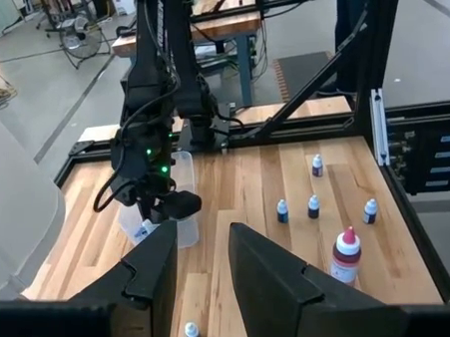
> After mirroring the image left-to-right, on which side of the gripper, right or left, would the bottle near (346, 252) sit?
left
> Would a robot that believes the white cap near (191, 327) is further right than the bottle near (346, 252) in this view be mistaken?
yes
